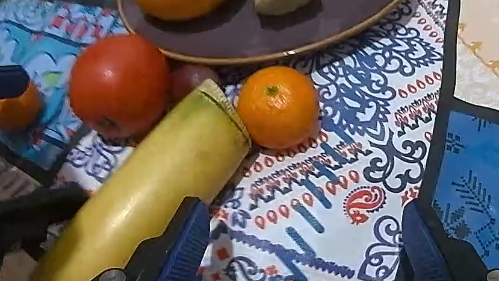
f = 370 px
<question>Which way, right or left in the camera view, would the small mandarin near (x=277, y=107) need to slide to close the horizontal gap with the red tomato near (x=119, y=84)?</question>
<answer>left</answer>
<question>If you were aiming the camera, would you swing it left or right to put the brown plate near (x=363, y=6) dead centre?</question>
<answer>right</answer>
<question>If a gripper meant to grasp the leftmost of the small mandarin near (x=277, y=107) or the red tomato near (x=119, y=84) in the image slipped onto the other one, which did it end up grasping?</question>
<answer>the small mandarin</answer>
